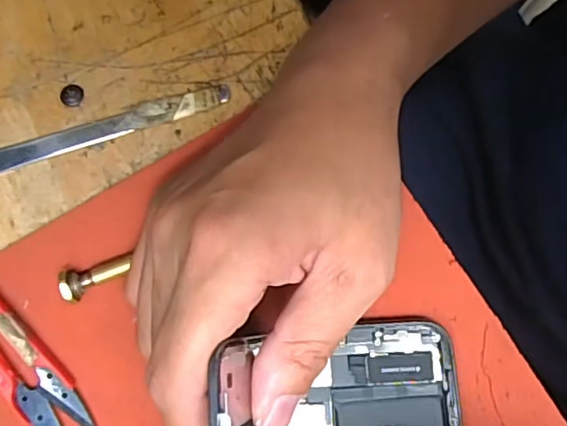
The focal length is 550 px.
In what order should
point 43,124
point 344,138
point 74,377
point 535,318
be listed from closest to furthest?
point 344,138
point 74,377
point 43,124
point 535,318

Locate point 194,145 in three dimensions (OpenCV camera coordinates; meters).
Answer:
(-0.040, -0.030, 0.248)

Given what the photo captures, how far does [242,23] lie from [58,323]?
0.525 ft

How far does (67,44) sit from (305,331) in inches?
7.05

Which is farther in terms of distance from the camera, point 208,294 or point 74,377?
point 74,377

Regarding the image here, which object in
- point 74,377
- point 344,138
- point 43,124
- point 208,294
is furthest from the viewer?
point 43,124

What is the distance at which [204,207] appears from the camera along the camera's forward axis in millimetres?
168

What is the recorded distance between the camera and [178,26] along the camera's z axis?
0.863 feet

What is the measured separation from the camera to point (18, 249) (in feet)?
0.78

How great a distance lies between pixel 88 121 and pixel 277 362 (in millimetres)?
145

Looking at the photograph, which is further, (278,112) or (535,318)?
(535,318)

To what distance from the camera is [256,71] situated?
260mm

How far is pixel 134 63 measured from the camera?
259 millimetres

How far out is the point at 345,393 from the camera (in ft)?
0.75

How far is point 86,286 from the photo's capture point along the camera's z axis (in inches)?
8.99

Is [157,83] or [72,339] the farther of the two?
[157,83]

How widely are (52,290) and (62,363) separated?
30 millimetres

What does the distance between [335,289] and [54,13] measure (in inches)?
7.60

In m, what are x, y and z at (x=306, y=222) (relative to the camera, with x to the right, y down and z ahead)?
(0.007, 0.003, 0.169)

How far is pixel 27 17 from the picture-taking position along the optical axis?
0.853ft

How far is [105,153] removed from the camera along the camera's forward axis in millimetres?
251

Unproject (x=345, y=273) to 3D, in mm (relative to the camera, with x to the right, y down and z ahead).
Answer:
(20, 20, 180)
